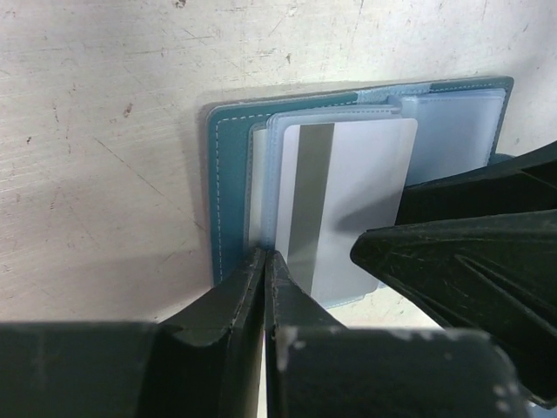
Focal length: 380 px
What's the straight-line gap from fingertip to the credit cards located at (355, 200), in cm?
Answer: Approximately 4.3 cm.
